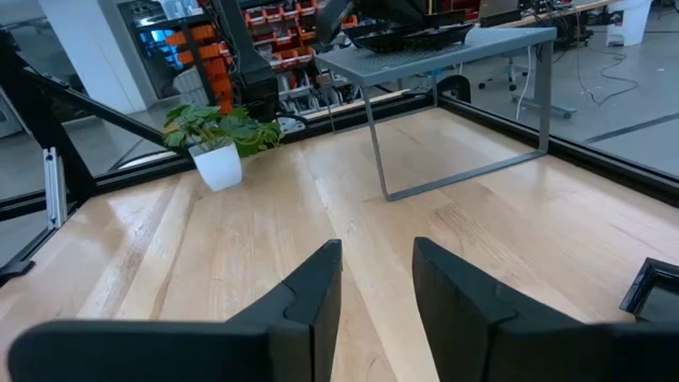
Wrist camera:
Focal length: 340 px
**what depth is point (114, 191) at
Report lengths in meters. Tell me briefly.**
From the lens, point (114, 191) is about 0.662m away.

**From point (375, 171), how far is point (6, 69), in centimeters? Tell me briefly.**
The distance from point (375, 171) to point (6, 69) is 58.8cm.

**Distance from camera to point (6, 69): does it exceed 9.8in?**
Yes.

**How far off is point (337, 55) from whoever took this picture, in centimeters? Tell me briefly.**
The distance from the camera to point (337, 55) is 53.8cm.

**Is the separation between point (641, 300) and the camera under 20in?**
Yes.

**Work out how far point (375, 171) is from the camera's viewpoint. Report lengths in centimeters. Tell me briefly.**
In this image, the depth of point (375, 171) is roughly 50.6cm.

